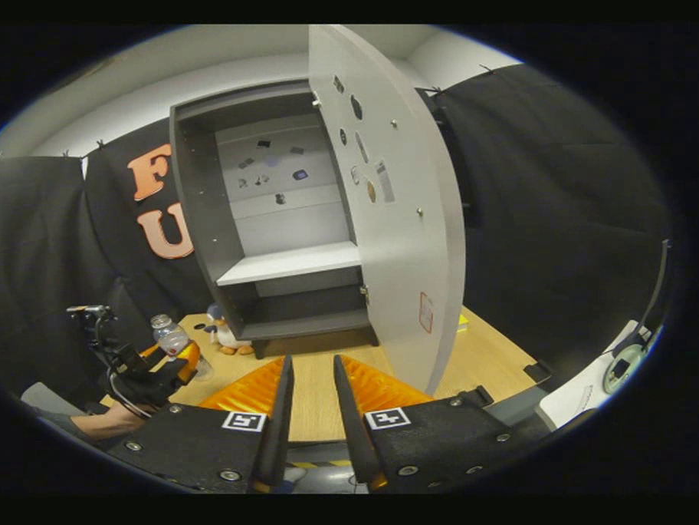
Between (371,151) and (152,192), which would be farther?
(152,192)

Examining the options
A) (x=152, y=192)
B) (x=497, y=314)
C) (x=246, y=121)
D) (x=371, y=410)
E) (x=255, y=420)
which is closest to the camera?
(x=255, y=420)

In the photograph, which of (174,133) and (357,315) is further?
(357,315)

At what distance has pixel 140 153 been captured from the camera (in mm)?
764

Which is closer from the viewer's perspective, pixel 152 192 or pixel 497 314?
pixel 152 192

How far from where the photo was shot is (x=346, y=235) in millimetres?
907

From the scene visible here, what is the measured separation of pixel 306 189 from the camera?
0.827m

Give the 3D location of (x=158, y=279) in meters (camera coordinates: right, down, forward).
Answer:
(-0.976, 0.101, 0.975)

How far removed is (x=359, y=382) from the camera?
0.114 m

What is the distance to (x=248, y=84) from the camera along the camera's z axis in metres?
0.428

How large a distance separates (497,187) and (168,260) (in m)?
1.615

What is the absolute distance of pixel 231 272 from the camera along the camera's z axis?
0.636 metres

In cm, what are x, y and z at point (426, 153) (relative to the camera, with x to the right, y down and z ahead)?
(5.8, -8.7, 15.3)

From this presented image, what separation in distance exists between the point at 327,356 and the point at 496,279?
890 mm

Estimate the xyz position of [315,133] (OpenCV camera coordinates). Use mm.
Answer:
(-102, -528, 768)

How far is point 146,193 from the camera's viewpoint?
825 millimetres

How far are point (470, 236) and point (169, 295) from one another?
1603 mm

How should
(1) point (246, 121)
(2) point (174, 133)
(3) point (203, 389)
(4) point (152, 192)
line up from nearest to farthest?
(2) point (174, 133)
(3) point (203, 389)
(1) point (246, 121)
(4) point (152, 192)

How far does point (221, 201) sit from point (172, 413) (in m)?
0.774

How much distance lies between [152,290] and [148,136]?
94.8 centimetres

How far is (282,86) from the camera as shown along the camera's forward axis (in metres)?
0.468

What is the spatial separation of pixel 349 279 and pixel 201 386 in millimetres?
722

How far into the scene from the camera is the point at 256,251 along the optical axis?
844 mm
